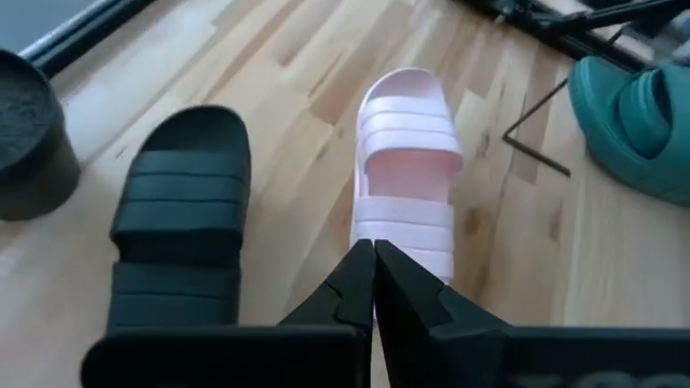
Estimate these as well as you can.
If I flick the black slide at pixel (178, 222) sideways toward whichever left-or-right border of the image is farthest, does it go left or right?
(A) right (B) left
A
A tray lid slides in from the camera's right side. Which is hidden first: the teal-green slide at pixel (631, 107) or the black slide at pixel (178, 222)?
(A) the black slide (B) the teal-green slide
B
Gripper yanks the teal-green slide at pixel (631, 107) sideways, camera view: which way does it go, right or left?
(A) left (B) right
A
